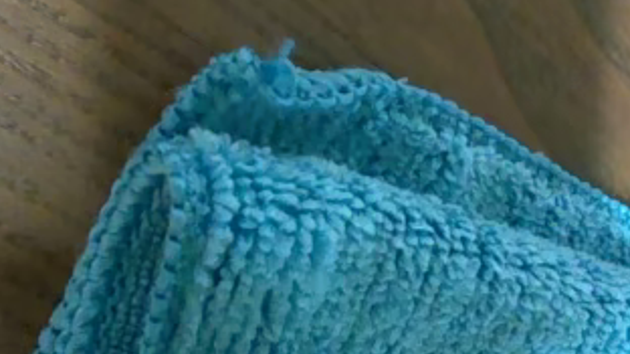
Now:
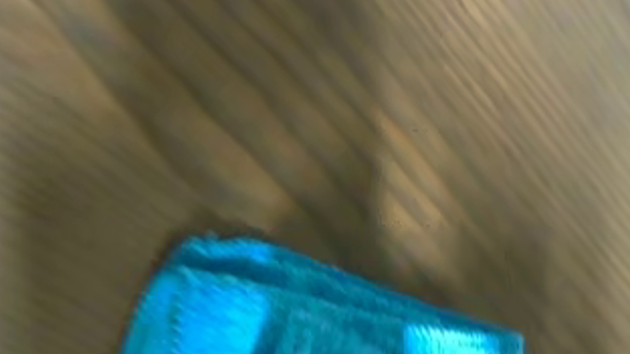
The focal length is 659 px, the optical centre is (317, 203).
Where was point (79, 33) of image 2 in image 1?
out of view
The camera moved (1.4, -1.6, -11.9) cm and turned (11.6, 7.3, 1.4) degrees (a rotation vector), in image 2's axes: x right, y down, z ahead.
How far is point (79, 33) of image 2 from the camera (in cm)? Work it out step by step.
Same point in image 1: out of view, so can't triangulate
Depth ≈ 17.7 cm
